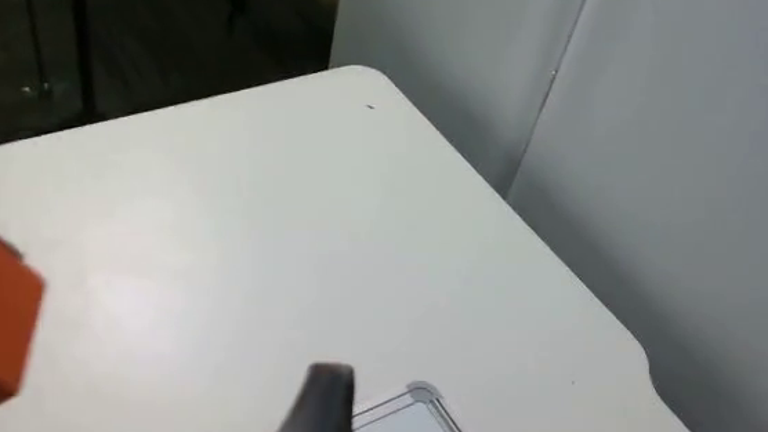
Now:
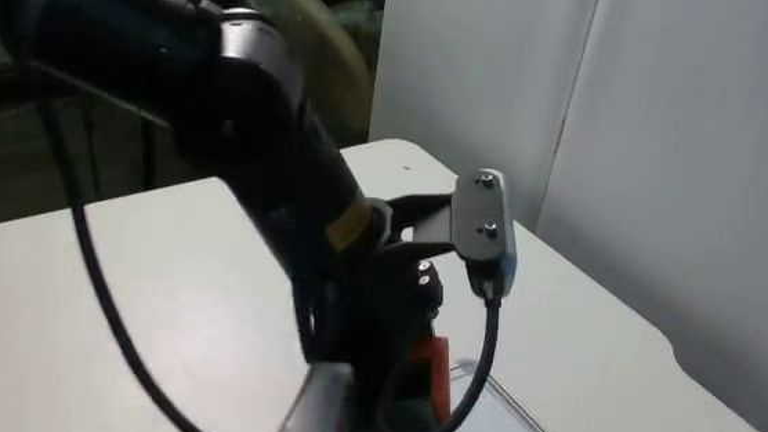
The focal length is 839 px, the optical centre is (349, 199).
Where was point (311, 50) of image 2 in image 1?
out of view
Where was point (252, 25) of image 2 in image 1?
moved
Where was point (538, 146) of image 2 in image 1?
[522, 95]
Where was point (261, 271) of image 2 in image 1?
[190, 249]
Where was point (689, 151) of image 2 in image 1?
[699, 139]
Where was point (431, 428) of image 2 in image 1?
moved
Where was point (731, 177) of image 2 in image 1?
[743, 180]
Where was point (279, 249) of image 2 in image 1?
moved
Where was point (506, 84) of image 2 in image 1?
[492, 16]
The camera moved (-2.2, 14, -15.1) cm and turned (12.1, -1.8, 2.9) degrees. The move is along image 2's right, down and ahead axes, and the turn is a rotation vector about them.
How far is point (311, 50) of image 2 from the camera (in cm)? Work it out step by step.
In image 1: out of view, so can't triangulate
Depth ~ 211.1 cm
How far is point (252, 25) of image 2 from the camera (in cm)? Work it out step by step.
In image 1: it moved, so can't triangulate
Depth ~ 36.0 cm
